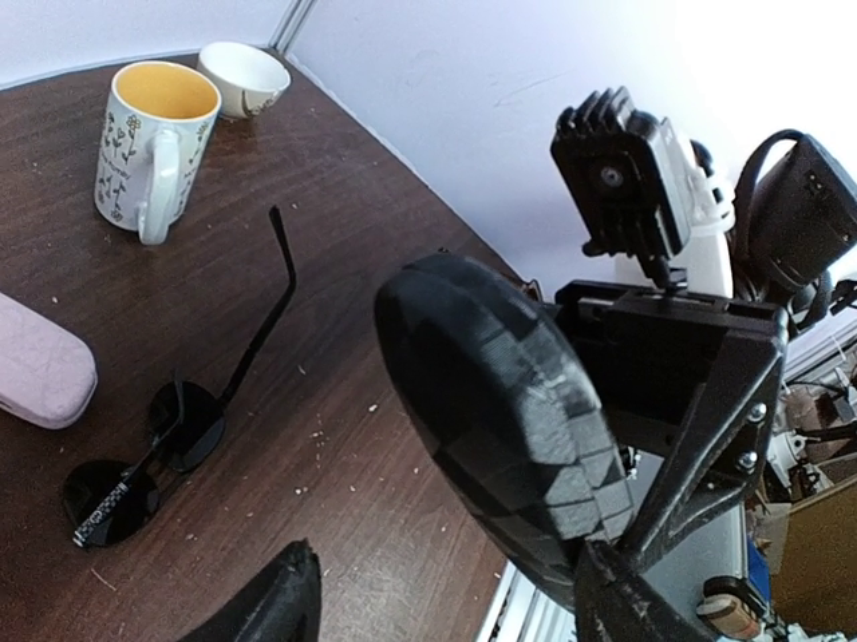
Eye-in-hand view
Q: How far to go forward till I'm level with the mug at (162,103)?
A) 16.7 cm B) 27.6 cm
A: B) 27.6 cm
Q: tool tip to the pink case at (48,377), distance please
A) 36.3 cm B) 25.2 cm C) 12.2 cm D) 17.6 cm
A: B) 25.2 cm
Q: teleop check: sideways distance from claw to the mug at (162,103)?
A) 23.2 cm to the left B) 23.2 cm to the right
A: A) 23.2 cm to the left
